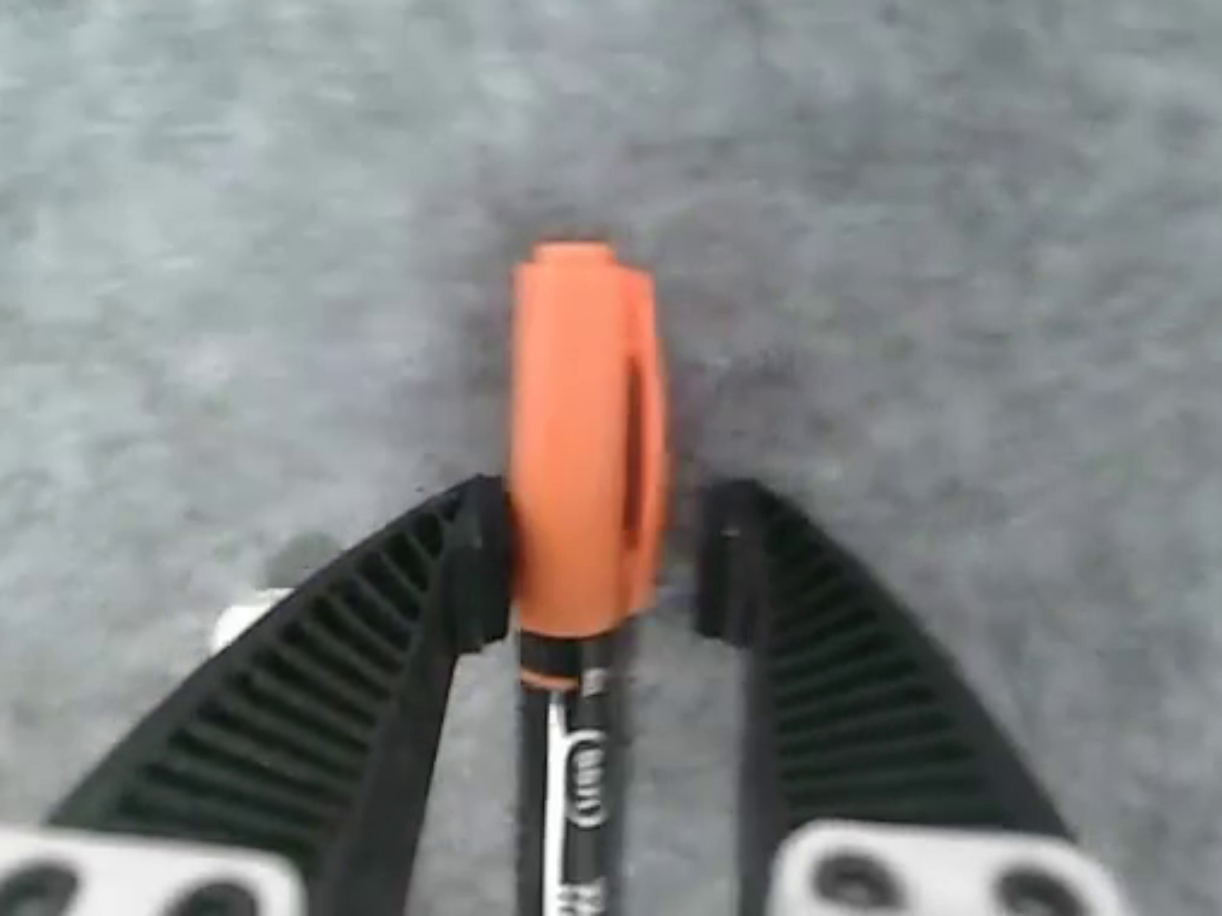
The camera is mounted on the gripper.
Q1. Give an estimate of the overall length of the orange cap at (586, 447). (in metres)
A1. It's 0.041 metres long.

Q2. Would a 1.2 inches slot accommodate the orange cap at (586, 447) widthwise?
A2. Yes

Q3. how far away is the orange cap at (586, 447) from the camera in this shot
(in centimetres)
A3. Looks like 11.3 centimetres.

